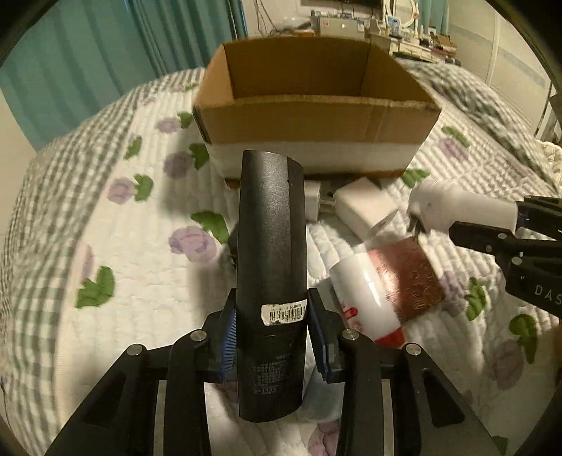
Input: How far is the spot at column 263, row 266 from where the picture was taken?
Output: 3.8 inches
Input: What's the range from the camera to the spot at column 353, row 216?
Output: 7.6 inches
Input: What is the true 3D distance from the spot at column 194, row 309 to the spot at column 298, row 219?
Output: 4.6 inches
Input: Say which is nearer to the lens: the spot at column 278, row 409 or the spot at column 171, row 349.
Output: the spot at column 171, row 349
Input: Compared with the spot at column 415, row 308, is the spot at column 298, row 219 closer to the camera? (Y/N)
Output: Y
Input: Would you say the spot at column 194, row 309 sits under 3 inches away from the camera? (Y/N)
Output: N
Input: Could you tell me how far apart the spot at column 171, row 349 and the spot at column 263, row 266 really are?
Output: 2.1 inches
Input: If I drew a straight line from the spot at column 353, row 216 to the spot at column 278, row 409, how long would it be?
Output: 6.7 inches
